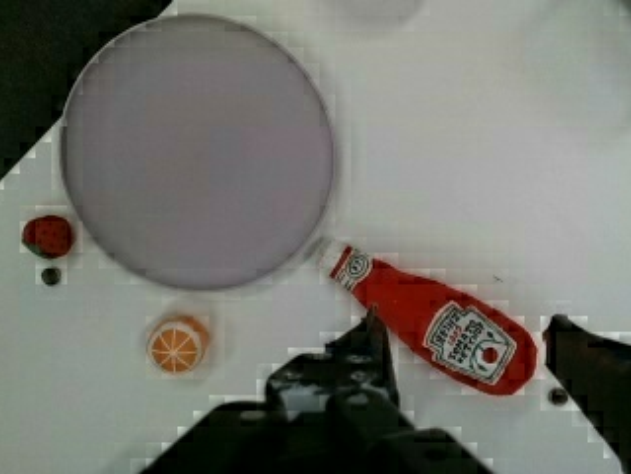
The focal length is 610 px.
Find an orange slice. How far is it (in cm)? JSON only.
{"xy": [176, 344], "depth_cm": 53.5}
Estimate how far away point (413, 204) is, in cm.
56.0
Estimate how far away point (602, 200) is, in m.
0.567
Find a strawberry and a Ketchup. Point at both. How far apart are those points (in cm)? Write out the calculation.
Strawberry: at (48, 236), depth ~ 54.4 cm
Ketchup: at (432, 320), depth ~ 51.4 cm
Difference across the image ~ 34.6 cm
Depth difference = 54.4 - 51.4 = 3.0 cm
Straight-line distance = sqrt(difference across the image**2 + depth difference**2) = sqrt(34.6**2 + 3.0**2) = 34.7 cm
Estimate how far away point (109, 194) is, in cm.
53.1
